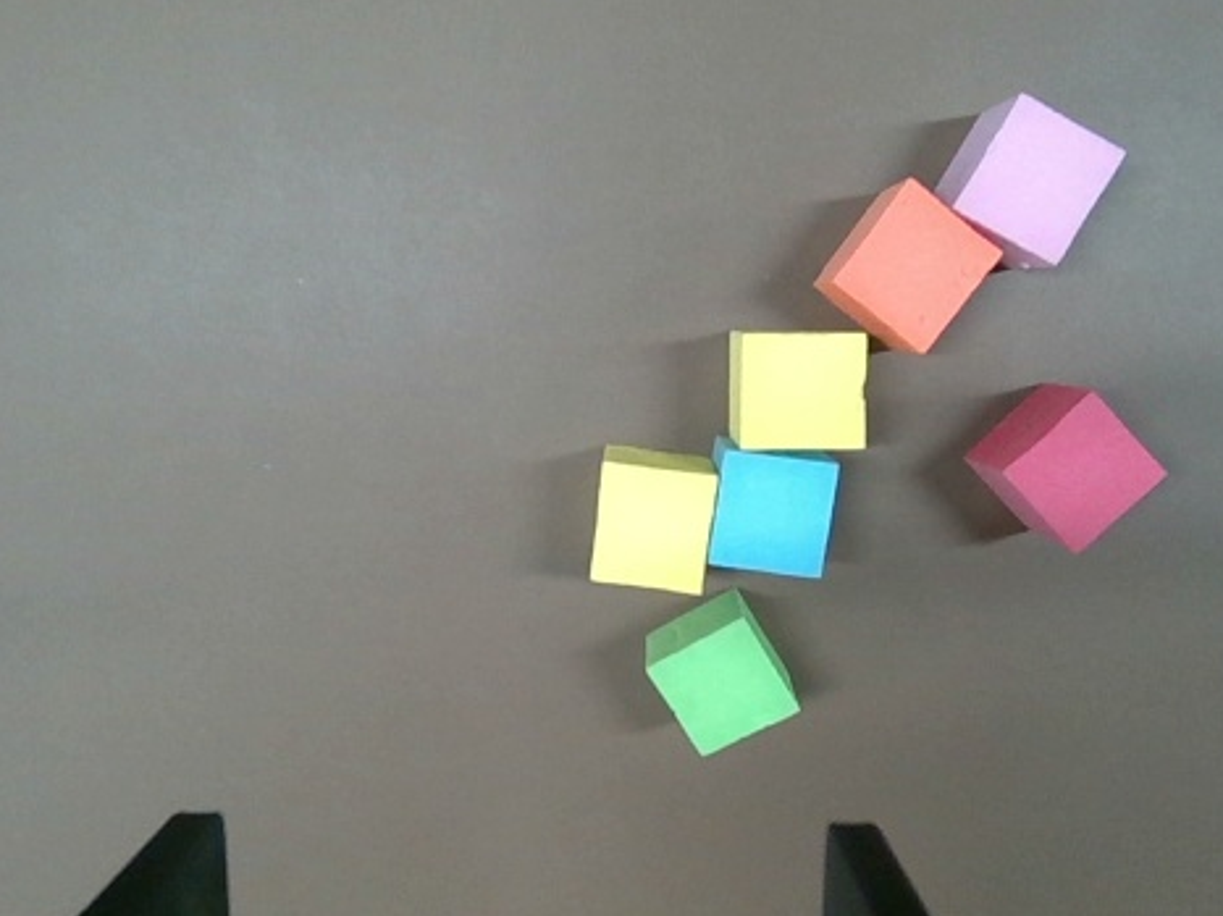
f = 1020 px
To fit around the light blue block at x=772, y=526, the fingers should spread 5.9 cm.
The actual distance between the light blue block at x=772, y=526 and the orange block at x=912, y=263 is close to 14.7 cm.
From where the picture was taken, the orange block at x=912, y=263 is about 49.9 cm away.
